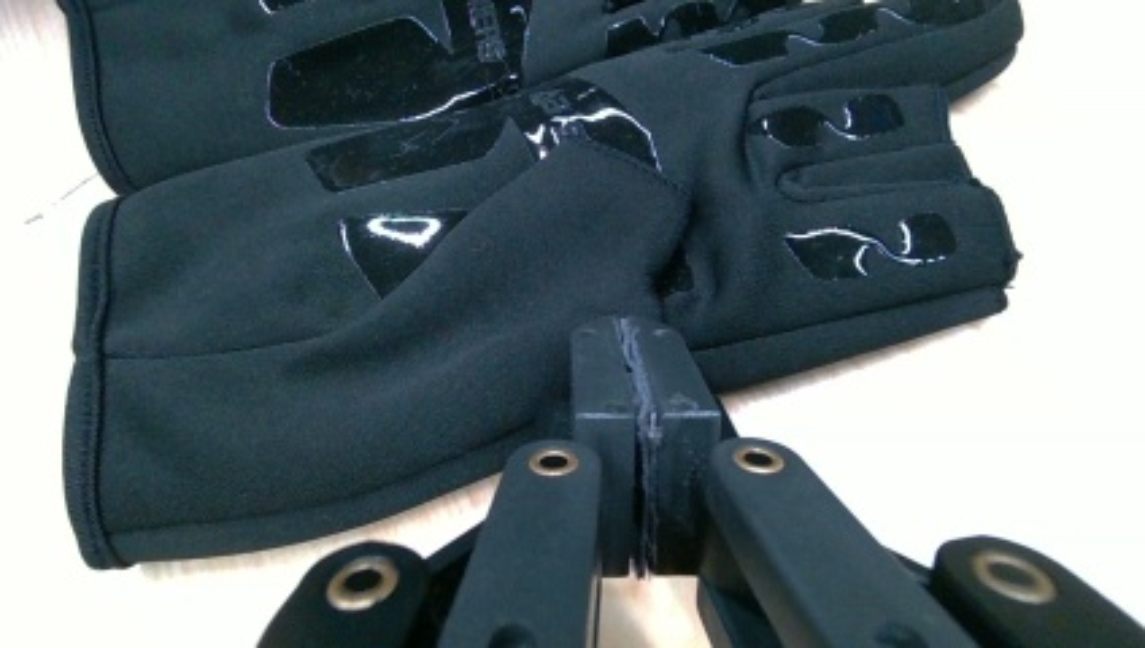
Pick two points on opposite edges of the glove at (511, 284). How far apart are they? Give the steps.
Real size ≈ 18.9 cm
Opposite edges: (69, 404), (963, 163)
Apparent size = √((963 − 69)² + (404 − 163)²) = 926 px
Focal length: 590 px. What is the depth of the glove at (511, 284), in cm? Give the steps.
Distance from the camera = focal length × real size / apparent size = 590 × 18.9 / 926 = 12.0 cm
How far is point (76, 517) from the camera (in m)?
0.094
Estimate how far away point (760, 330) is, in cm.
11.5
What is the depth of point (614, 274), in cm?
11.8
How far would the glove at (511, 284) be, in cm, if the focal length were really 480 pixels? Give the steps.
Distance from the camera = focal length × real size / apparent size = 480 × 18.9 / 926 = 9.8 cm
